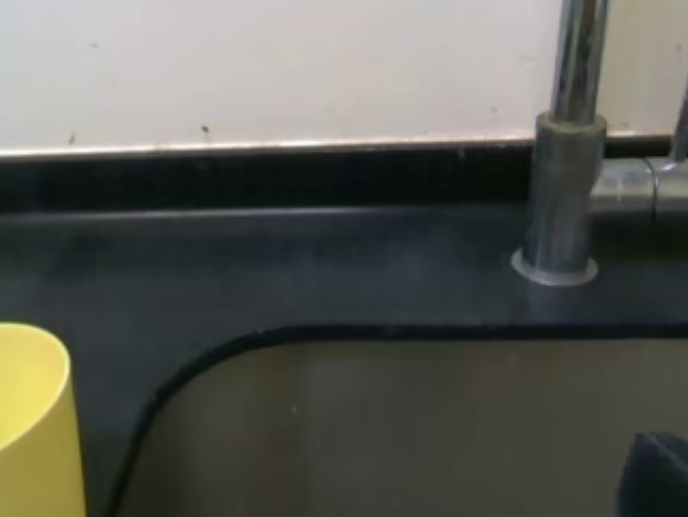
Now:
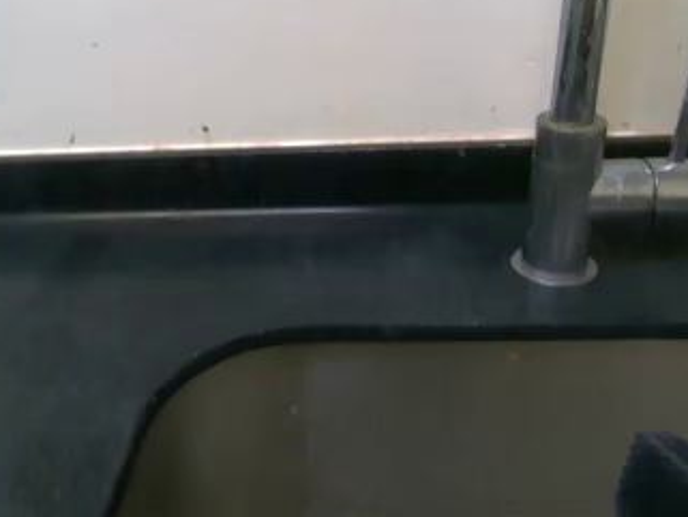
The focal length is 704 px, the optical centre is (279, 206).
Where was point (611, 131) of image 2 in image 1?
[611, 131]
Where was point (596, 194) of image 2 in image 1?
[596, 194]
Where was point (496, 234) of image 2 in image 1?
[496, 234]
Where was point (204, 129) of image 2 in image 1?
[205, 130]
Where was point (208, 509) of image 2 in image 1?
[209, 509]
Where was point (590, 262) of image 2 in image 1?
[590, 262]
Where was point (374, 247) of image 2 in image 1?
[374, 247]
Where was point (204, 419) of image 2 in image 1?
[204, 419]
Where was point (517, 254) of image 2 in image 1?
[517, 253]
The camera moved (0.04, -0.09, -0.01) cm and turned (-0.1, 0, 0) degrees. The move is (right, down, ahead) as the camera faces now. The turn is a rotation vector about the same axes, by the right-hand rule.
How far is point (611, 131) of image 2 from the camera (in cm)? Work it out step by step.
In image 1: (611, 131)
Lens distortion: small
Without the rotation = (611, 131) rotated by (0.1, 0, 0) degrees = (611, 130)
Shift in y = 130 - 131 = -1 px, too small to triangulate
Depth ~ 48.7 cm
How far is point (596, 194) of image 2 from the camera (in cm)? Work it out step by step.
In image 1: (596, 194)
Lens distortion: small
Without the rotation = (596, 194) rotated by (0.1, 0, 0) degrees = (596, 193)
Shift in y = 193 - 194 = -1 px, too small to triangulate
Depth ~ 39.6 cm
